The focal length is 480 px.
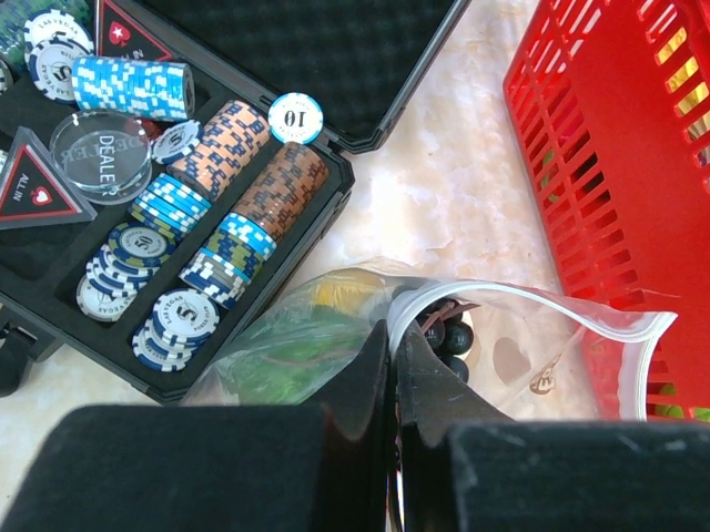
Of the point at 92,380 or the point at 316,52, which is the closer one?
the point at 92,380

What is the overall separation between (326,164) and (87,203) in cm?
16.0

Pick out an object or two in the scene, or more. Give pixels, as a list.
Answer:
- whitish zipper strip [539, 302]

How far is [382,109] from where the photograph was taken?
1.179 feet

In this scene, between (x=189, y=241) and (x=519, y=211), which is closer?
(x=189, y=241)

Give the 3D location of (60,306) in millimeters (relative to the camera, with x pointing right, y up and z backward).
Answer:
(-178, -25, -305)

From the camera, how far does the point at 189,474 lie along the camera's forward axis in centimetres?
3.2

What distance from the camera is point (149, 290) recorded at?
1.035 feet

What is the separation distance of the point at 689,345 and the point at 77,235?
39.0 centimetres

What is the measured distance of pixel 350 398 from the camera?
0.09 meters

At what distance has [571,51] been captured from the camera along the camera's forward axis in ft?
1.13

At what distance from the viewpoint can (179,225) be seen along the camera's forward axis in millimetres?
322

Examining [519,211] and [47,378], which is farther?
[519,211]

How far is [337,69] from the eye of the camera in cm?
36.7

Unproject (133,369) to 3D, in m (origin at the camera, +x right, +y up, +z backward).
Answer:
(-0.134, -0.063, -0.303)

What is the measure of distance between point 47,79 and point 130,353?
7.40 inches

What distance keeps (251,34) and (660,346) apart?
14.46 inches

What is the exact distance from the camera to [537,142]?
0.41m
